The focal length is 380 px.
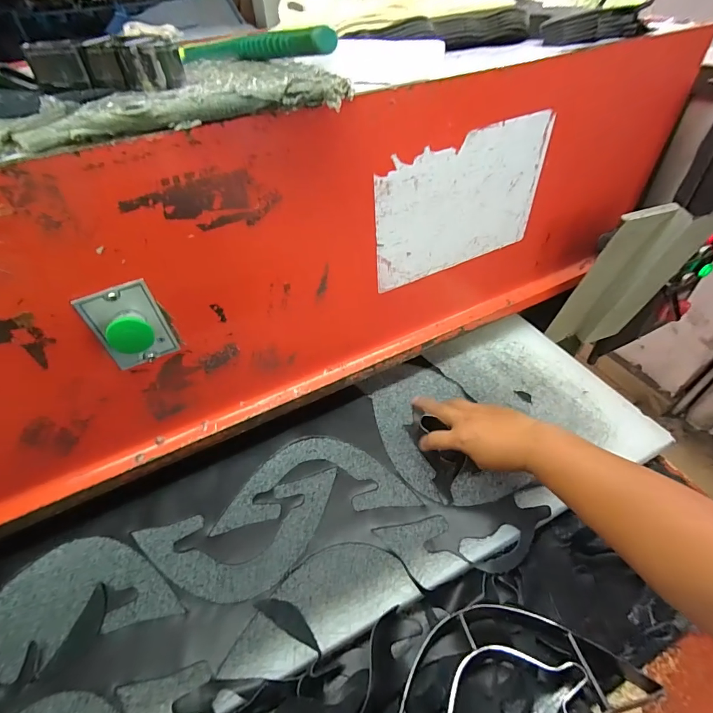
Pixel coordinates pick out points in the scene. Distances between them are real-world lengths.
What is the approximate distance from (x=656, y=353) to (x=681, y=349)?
119mm

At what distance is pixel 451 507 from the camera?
1.559 feet

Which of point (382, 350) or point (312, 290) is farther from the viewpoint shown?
point (382, 350)

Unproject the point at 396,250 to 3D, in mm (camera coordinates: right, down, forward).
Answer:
(49, -131, 471)

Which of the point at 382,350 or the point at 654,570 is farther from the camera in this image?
the point at 382,350

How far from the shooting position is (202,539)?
0.47 metres

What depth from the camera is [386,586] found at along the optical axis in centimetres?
42.0

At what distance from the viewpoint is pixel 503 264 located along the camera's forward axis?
1.935 ft

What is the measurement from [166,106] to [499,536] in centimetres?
52.8

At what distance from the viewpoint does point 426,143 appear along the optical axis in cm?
39.9

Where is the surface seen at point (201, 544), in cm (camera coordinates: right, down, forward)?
(-18.6, 22.7, 46.1)

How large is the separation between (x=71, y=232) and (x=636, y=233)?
671 mm

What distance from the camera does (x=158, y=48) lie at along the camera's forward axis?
12.56 inches

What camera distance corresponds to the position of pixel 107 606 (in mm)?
414

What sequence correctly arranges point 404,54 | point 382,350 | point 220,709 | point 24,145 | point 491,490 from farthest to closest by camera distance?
point 382,350 → point 491,490 → point 404,54 → point 220,709 → point 24,145

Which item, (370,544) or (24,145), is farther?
(370,544)

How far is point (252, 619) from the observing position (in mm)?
404

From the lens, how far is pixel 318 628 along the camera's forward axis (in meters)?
0.40

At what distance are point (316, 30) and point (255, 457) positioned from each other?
1.608 ft

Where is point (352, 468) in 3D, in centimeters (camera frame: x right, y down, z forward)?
(-0.6, 15.2, 52.0)

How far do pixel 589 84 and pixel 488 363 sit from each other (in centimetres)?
38.3

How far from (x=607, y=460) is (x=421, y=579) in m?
0.23

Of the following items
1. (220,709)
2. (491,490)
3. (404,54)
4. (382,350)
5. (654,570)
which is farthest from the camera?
(382,350)
